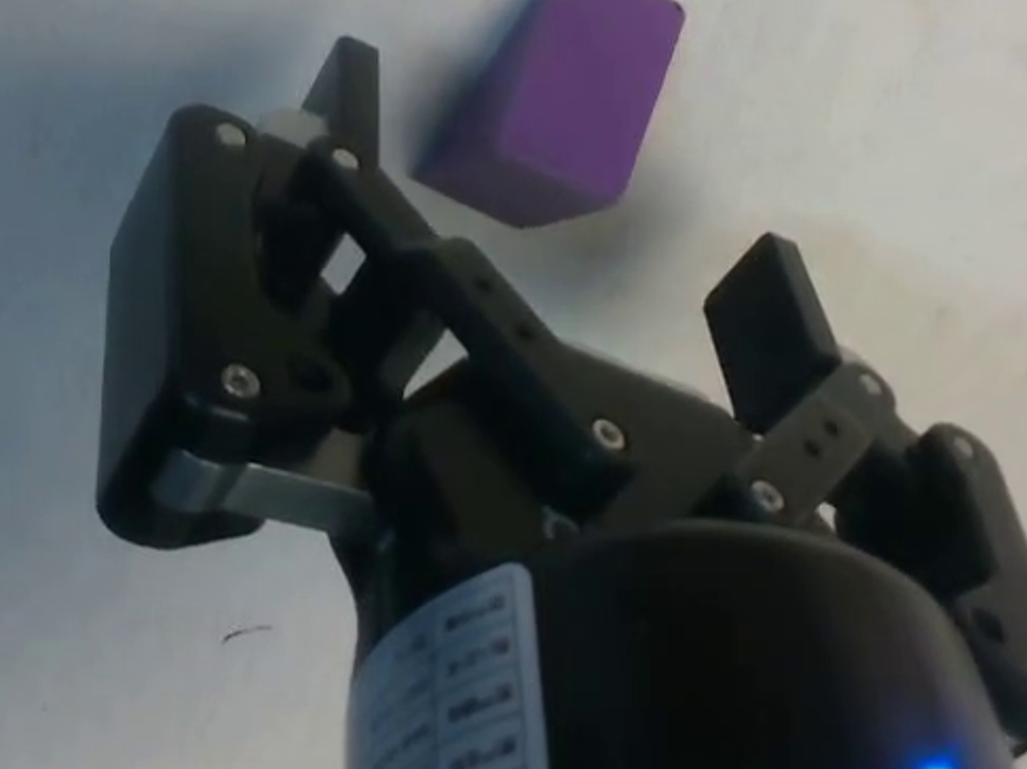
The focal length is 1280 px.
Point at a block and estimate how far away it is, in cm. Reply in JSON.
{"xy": [558, 85], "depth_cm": 23.8}
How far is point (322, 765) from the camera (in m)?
0.42
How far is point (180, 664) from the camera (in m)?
0.39
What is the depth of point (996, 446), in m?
0.33
